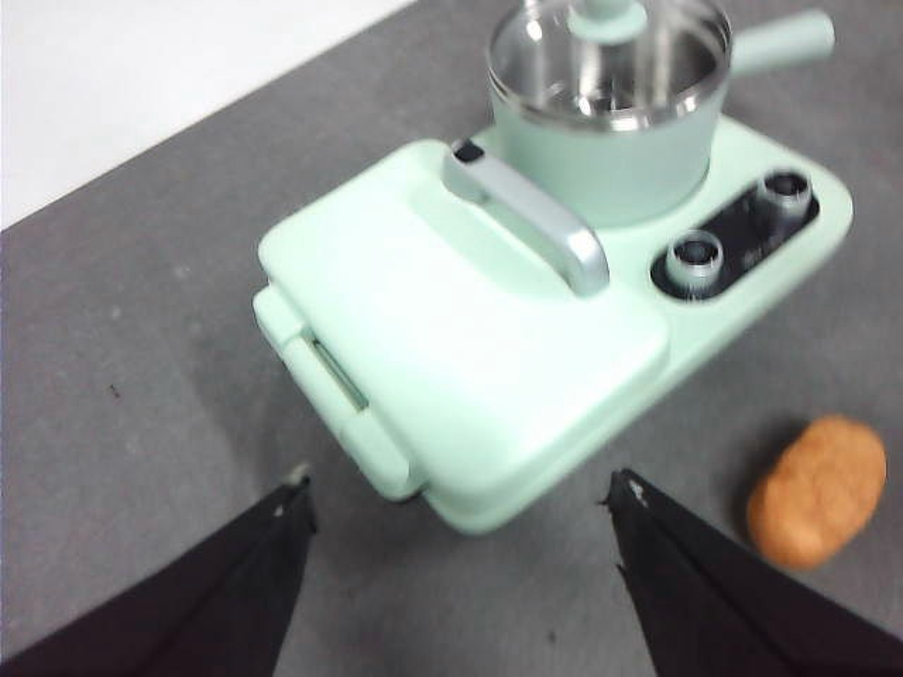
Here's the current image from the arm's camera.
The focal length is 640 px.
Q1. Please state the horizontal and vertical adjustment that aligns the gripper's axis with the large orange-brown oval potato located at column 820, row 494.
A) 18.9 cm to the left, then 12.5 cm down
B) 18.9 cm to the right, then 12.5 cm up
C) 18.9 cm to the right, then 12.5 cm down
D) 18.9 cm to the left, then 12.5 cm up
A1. C

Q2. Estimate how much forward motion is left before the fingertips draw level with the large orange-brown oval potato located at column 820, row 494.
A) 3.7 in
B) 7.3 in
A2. B

